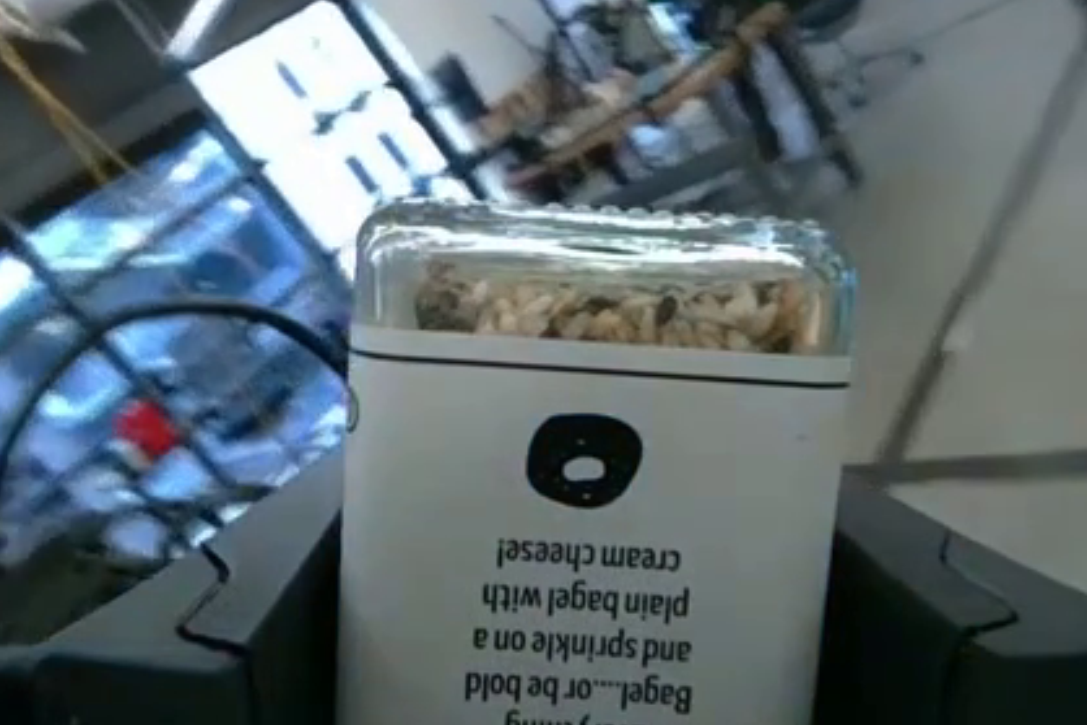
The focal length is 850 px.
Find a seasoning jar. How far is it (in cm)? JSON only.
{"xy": [594, 521], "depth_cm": 7.0}
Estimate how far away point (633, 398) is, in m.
0.070
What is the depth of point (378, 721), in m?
0.072
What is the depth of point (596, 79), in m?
3.884
